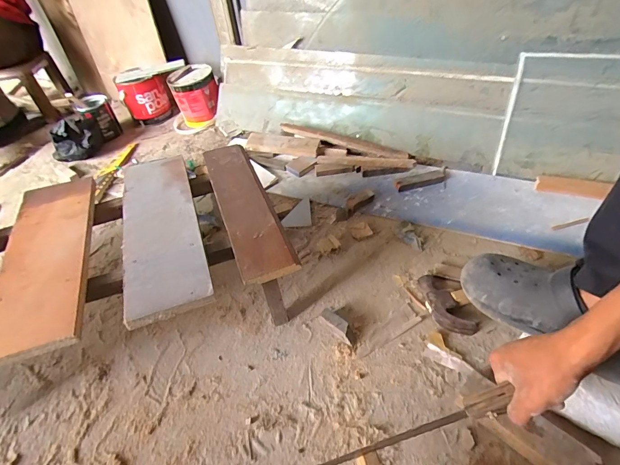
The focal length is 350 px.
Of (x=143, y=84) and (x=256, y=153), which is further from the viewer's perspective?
(x=143, y=84)

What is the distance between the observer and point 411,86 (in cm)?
96.3

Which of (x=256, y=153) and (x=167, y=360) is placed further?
(x=256, y=153)

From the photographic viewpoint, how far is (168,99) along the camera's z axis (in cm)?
124.2

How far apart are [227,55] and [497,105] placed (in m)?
0.811

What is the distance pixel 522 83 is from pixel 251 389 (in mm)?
919

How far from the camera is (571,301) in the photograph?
0.486m

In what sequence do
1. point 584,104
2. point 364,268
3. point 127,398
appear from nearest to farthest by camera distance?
point 127,398
point 364,268
point 584,104

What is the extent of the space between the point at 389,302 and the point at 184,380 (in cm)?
39.7

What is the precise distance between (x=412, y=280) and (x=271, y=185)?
1.471 feet

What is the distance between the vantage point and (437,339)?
0.615 meters

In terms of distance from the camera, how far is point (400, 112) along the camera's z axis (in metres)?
0.979

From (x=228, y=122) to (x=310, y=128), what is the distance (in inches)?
12.06

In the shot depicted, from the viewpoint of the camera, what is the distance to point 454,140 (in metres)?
0.938

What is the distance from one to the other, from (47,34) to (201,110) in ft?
2.597

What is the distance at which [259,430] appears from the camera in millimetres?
539

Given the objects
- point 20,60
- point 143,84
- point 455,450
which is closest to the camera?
point 455,450

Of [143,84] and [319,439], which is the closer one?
[319,439]

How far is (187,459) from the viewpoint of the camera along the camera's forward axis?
524 mm

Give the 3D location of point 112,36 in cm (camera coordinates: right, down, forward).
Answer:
(-71.2, -70.6, 126.2)

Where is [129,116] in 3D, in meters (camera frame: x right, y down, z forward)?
(-0.658, -0.424, 1.273)

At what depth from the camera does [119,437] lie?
1.814ft

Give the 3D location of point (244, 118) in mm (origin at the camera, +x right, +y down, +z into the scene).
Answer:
(-212, -368, 1134)
